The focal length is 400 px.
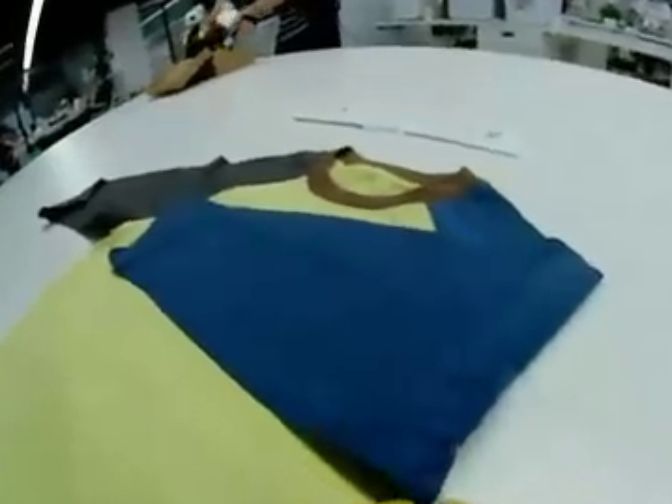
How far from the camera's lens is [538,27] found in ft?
5.67

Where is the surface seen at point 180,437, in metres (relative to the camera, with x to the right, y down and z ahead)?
(-0.070, 0.075, 0.149)

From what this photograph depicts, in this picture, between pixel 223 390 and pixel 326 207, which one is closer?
pixel 223 390

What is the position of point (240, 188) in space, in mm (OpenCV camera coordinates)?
(-84, -56, 336)

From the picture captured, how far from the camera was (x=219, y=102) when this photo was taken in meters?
0.76

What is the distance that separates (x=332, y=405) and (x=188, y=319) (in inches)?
4.11

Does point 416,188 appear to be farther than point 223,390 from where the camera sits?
Yes

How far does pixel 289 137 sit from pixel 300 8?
4.308ft

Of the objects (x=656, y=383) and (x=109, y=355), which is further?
(x=109, y=355)

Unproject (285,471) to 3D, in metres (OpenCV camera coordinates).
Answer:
(-0.022, 0.078, 0.128)

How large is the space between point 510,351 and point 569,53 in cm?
274.7

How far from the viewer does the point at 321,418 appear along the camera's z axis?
0.14 meters

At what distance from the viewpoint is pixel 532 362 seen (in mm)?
144

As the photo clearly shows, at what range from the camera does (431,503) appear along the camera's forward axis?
0.341 feet

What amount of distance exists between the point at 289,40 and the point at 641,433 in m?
1.68

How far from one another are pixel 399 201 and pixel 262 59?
1.35 m

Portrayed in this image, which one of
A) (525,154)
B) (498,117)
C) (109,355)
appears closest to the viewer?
(109,355)

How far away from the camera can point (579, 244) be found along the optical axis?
0.656ft

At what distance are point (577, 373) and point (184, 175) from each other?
1.339 ft

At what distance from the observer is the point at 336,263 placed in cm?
21.4

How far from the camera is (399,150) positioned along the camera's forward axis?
0.35 meters

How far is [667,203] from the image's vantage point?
0.22 meters

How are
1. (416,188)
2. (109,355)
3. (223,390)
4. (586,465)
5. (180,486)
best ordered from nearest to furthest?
(586,465)
(180,486)
(223,390)
(109,355)
(416,188)
